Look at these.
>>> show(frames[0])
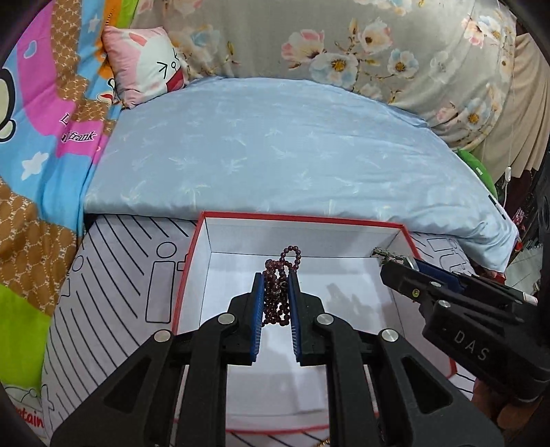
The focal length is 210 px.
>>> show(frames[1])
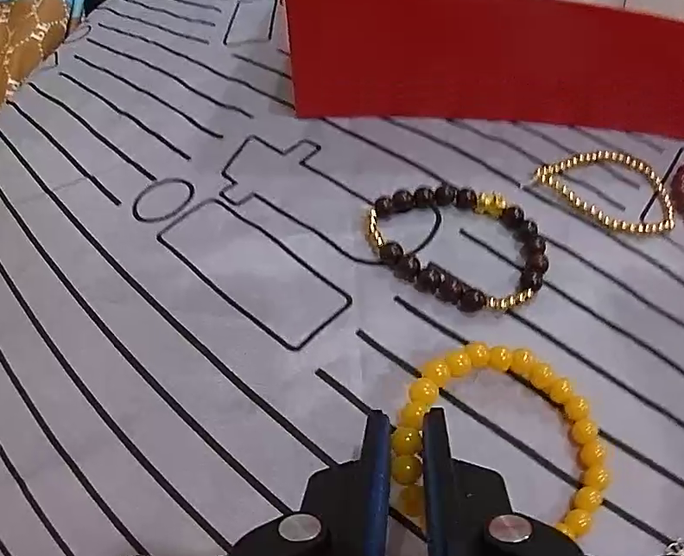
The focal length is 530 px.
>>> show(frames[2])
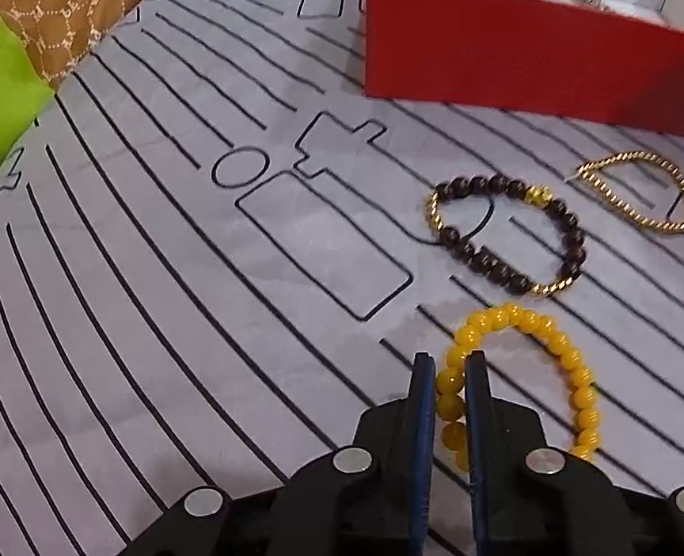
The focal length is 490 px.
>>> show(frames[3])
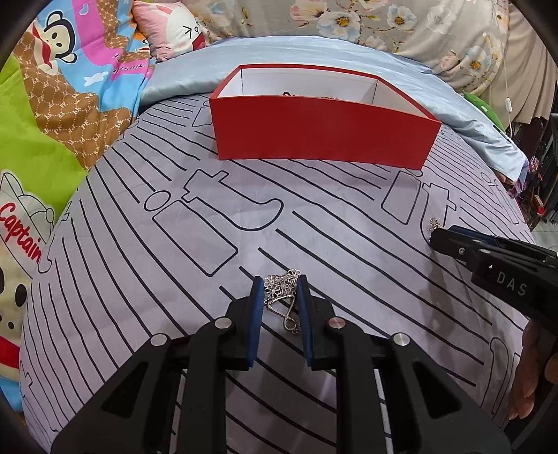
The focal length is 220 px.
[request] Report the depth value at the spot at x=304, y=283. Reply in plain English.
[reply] The range from the camera to the spot at x=304, y=283 is 11.0 centimetres.
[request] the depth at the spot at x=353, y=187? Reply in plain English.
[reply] From the viewpoint of this photo, the spot at x=353, y=187 is 18.0 centimetres away.
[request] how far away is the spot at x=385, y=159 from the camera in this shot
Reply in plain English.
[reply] The distance between the lens and the spot at x=385, y=159 is 19.8 centimetres.
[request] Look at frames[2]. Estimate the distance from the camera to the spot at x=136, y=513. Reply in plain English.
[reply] Looking through the camera, the spot at x=136, y=513 is about 13.7 centimetres away.
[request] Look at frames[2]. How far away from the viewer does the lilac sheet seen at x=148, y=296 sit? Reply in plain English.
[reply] Seen from the camera, the lilac sheet seen at x=148, y=296 lies at a depth of 17.8 centimetres.
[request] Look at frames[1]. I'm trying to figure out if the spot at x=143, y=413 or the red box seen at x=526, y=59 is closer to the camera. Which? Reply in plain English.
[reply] The nearer to the camera, of the spot at x=143, y=413 and the red box seen at x=526, y=59, is the spot at x=143, y=413.
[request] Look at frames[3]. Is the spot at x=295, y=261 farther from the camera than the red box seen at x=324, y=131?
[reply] no
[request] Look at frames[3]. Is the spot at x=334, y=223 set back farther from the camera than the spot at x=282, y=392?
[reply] yes
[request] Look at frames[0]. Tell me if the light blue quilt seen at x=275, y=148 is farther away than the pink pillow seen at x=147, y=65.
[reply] no
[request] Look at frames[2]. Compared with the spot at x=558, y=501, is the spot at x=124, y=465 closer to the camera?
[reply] no
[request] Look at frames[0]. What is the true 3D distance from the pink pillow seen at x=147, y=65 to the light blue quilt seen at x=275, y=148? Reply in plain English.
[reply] In the real scene, the pink pillow seen at x=147, y=65 and the light blue quilt seen at x=275, y=148 are separated by 59.6 centimetres, point to point.
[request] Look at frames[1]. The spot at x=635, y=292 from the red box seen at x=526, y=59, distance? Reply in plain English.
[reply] The distance of the spot at x=635, y=292 from the red box seen at x=526, y=59 is about 10.8 centimetres.
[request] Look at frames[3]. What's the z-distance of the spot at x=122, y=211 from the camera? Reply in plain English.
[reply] In camera coordinates, the spot at x=122, y=211 has a depth of 15.8 centimetres.
